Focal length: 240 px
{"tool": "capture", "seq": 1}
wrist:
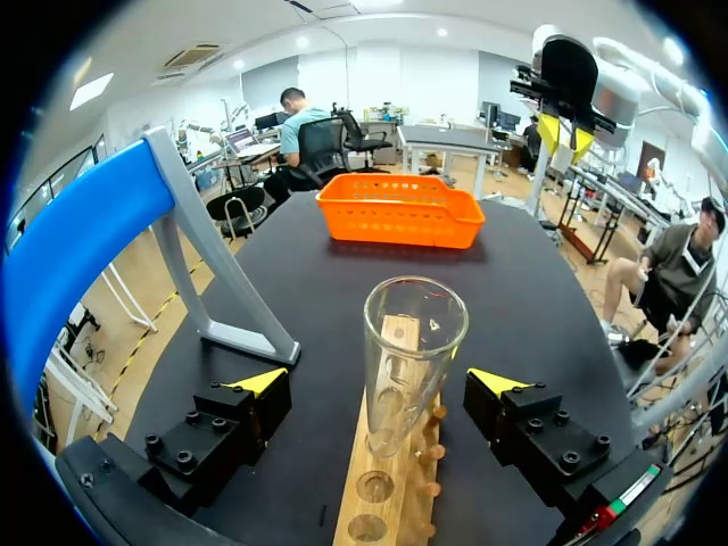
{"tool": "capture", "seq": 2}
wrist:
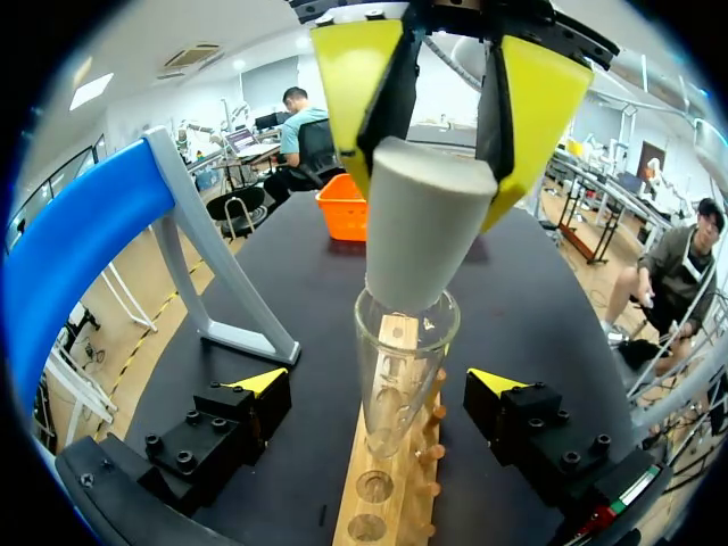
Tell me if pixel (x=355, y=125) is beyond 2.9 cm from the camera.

Yes

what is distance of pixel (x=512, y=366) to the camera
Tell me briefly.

From the lens, pixel (x=512, y=366) is about 24.5 cm away.

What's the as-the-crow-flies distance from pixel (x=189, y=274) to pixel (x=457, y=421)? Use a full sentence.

The segment joining pixel (x=189, y=274) and pixel (x=457, y=421) has a length of 33.6 cm.

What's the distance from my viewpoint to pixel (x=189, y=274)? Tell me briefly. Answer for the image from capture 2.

From the lens, pixel (x=189, y=274) is about 22.0 cm away.

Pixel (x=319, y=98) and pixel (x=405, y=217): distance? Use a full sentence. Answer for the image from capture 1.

Measured in 3D, the distance from pixel (x=319, y=98) to pixel (x=405, y=217) is 534.0 cm.

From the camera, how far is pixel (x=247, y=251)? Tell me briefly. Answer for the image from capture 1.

The z-distance from the camera to pixel (x=247, y=251) is 43.5 cm.

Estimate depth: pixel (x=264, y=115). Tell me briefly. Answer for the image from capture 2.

The distance between the lens and pixel (x=264, y=115) is 421.2 cm.

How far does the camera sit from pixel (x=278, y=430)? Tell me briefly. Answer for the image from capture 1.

Looking through the camera, pixel (x=278, y=430) is about 19.9 cm away.

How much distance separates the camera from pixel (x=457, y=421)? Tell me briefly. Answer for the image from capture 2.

Judging by eye, pixel (x=457, y=421) is 20.5 cm from the camera.

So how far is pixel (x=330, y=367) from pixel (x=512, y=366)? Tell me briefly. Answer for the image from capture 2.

The distance separating pixel (x=330, y=367) and pixel (x=512, y=366) is roughly 21.5 cm.

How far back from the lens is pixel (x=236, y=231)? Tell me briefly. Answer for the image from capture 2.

Along the camera's viewing axis, pixel (x=236, y=231) is 111.7 cm out.

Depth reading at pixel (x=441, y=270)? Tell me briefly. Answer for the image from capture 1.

The distance between the lens and pixel (x=441, y=270) is 37.9 cm.

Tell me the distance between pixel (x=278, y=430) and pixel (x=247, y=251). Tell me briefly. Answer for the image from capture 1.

Straight-line distance, pixel (x=278, y=430) to pixel (x=247, y=251): 35.6 cm.

